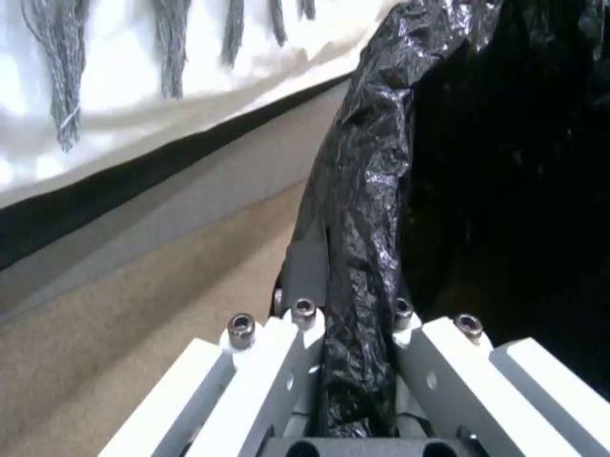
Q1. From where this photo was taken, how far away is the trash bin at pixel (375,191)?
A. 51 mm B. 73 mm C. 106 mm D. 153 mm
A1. C

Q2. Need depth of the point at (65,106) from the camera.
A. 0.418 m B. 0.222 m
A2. B

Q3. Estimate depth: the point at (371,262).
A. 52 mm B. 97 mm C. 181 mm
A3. B

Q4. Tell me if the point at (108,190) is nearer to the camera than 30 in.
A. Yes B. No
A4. A

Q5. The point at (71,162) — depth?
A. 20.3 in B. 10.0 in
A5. B

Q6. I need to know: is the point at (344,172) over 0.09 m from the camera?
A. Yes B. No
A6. A

